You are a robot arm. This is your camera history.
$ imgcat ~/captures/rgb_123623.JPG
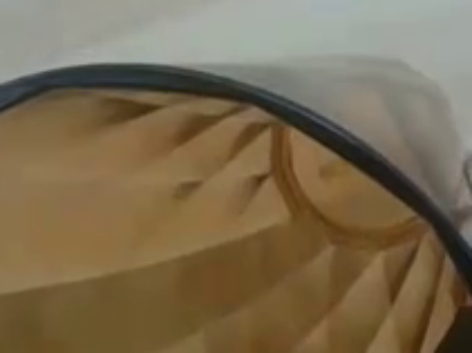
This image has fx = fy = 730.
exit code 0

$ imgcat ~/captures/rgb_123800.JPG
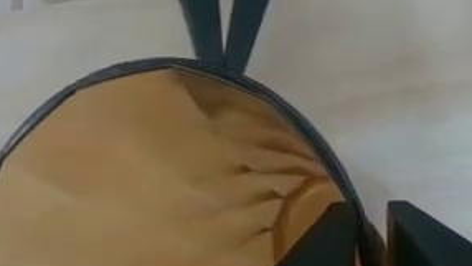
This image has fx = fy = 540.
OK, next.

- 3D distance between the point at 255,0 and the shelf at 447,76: 13.9 cm.
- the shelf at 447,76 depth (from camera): 26.3 cm.
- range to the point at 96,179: 14.4 cm.
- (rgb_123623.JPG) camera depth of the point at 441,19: 27.7 cm.
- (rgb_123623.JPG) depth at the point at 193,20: 30.4 cm.
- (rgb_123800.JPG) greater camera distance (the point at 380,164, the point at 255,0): The point at 380,164.
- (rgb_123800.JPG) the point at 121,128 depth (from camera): 14.3 cm.
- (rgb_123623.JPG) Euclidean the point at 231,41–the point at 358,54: 5.1 cm.
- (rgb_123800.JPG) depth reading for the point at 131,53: 31.5 cm.
